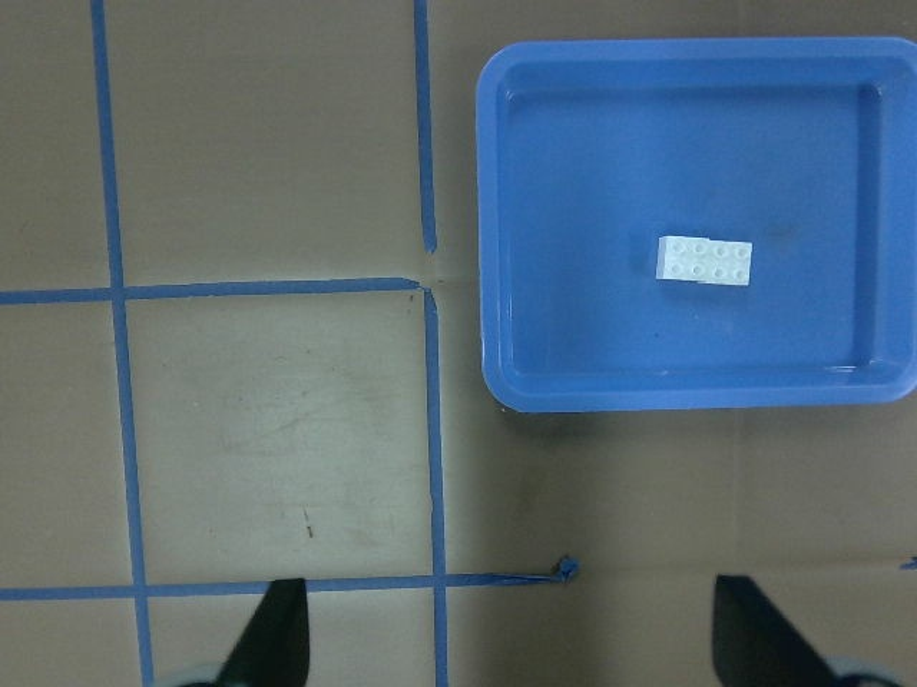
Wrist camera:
> What does the white block at (689, 258) measure across?
1.3 in
> please estimate depth for the white block at (689, 258)
19.4 in
> length the white block at (689, 258) please
2.7 in
